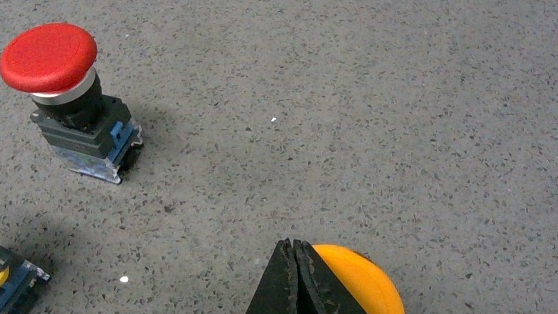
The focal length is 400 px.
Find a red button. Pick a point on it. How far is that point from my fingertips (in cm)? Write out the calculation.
Where the fingertips would meet: pixel (277, 253), depth ~ 10.0 cm
Red button: pixel (49, 58), depth ~ 15.7 cm
Ahead = object depth - fingertip depth = 15.7 - 10.0 = 5.7 cm
Right of the fingertips ~ -8.6 cm
Down from the fingertips ~ -6.4 cm
Straight-line distance = sqrt(ahead**2 + right**2 + down**2) = sqrt(5.7**2 + (-8.6)**2 + (-6.4)**2) = 12.1 cm
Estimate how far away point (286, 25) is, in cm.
28.9
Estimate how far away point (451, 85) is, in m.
0.25
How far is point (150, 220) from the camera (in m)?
0.20
